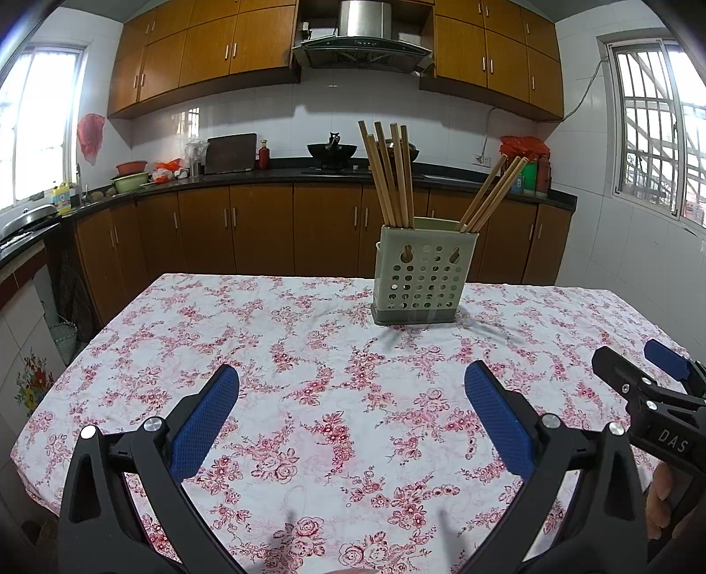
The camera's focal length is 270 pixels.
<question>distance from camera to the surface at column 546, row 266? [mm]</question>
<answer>Close to 1639 millimeters.</answer>
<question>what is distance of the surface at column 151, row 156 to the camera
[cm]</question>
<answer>Roughly 171.5 centimeters from the viewpoint.</answer>
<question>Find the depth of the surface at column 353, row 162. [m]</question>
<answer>Roughly 1.821 meters from the viewpoint.</answer>
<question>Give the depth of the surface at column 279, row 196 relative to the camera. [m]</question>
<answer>1.420 meters, roughly.</answer>
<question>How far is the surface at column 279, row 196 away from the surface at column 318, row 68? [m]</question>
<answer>I'd say 1.133 meters.</answer>
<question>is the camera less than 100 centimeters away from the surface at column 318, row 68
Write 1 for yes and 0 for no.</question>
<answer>0</answer>
